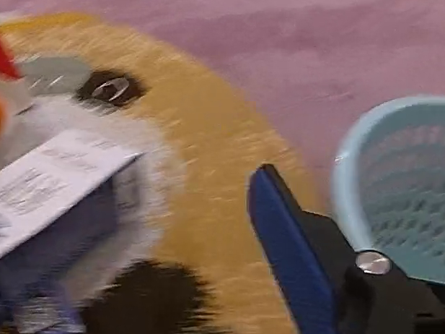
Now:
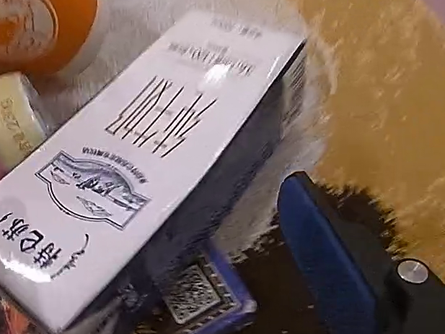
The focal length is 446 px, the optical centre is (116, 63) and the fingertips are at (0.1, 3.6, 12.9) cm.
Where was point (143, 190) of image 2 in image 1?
[4, 231]
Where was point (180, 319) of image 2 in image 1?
[28, 331]
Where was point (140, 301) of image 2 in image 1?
out of view
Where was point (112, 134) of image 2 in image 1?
out of view
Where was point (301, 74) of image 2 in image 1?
[137, 178]
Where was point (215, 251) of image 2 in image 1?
[59, 292]
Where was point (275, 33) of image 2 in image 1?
[126, 148]
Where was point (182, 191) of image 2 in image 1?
[27, 234]
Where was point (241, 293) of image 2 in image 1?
[76, 320]
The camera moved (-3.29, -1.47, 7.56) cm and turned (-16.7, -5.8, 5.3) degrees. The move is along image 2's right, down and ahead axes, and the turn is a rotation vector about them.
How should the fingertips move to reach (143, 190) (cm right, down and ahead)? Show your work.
In image 1: (4, 231)
Lens distortion: too large to triangulate
Depth by eye ≈ 12.3 cm
Right of the camera = (x - centre x) * depth / focal length = (143 - 116) * 12.3 / 446 = 0.7 cm
Down from the camera = (y - centre y) * depth / focal length = (190 - 63) * 12.3 / 446 = 3.5 cm
Offset = (right, down, depth) - fingertips = (0.7, 3.5, 12.3) - (0.1, 3.6, 12.9) = (0.6, -0.1, -0.6) cm
Between the fingers? yes
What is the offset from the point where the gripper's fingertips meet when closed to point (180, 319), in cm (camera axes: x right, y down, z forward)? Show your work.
In image 1: (28, 331)
Lens distortion: too large to triangulate
Depth by eye ≈ 12.5 cm
Right of the camera ≈ 2.1 cm
Down from the camera ≈ 8.2 cm
Offset = (right, down, depth) - fingertips = (2.1, 8.2, 12.5) - (0.1, 3.6, 12.9) = (2.0, 4.6, -0.4) cm
Between the fingers? no
